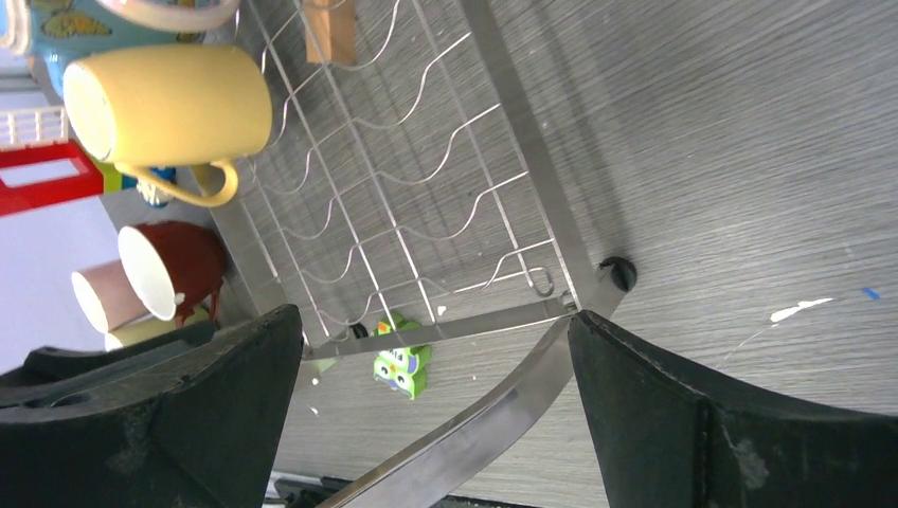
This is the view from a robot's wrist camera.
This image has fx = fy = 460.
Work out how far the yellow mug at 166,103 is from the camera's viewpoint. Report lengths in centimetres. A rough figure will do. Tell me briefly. 28 cm from the camera.
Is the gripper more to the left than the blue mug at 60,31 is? No.
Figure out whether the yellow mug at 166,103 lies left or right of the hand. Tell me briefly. Should be left.
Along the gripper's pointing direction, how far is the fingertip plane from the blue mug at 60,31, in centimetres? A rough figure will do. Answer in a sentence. It's 21 cm.
